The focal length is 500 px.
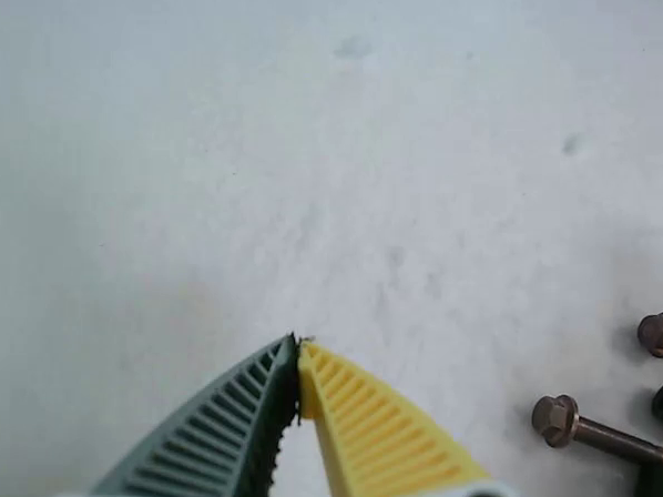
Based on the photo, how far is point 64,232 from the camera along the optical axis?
0.731 ft

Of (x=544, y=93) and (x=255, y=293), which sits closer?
(x=255, y=293)

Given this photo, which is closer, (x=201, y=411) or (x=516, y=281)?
(x=201, y=411)

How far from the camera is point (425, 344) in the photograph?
21.3cm

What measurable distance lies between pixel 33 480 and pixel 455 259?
0.623 ft

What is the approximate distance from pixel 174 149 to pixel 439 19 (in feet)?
0.63

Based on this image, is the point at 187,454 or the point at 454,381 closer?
the point at 187,454

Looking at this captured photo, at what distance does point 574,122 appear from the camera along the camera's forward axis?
290 millimetres

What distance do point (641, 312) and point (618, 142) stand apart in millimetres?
106

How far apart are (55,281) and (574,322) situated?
22.6cm

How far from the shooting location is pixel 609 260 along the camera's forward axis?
24.1 cm

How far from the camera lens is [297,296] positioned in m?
0.22

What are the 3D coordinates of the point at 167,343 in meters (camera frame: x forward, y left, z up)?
(0.204, 0.067, -0.039)

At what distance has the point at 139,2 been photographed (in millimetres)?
310

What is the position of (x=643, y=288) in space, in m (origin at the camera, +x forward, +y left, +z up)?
(0.236, -0.147, -0.019)

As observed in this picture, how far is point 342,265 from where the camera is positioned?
8.88 inches

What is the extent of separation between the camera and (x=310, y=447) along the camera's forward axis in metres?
0.19

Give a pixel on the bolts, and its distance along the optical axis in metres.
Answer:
[601, 433], 0.194 metres
